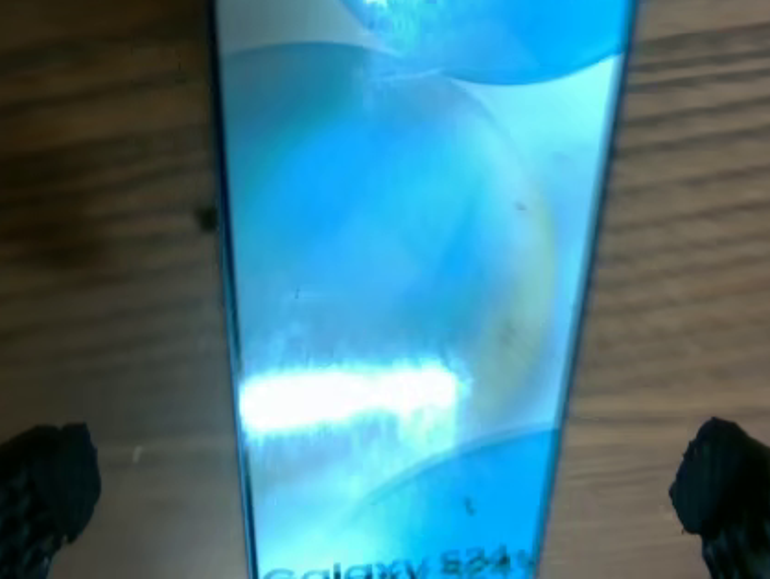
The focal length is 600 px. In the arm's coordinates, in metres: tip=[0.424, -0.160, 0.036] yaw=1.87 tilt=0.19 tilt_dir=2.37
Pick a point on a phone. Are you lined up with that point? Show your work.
Phone: at (419, 56)
Going straight down, the gripper lands at: (332, 342)
Gap right in the picture ≈ 0.016 m
Gap up in the picture ≈ 0.059 m
Picture right, in the arm's axes = (cos(yaw), sin(yaw)) = (cos(1.87), sin(1.87)) = (-0.295, 0.956)
Picture up, in the arm's axes = (-sin(yaw), cos(yaw)) = (-0.956, -0.295)
Move = gap right · picture right + gap up · picture up = 0.016 · (-0.295, 0.956) + 0.059 · (-0.956, -0.295) = (-0.061, -0.002) m
New position = tip + move = (0.424, -0.160) + (-0.061, -0.002) = (0.363, -0.162) m
Distance to move = √((-0.061)² + (-0.002)²) = 0.061 m
Lined up (within 0.02 m)? 0.061 ≥ 0.02, so no
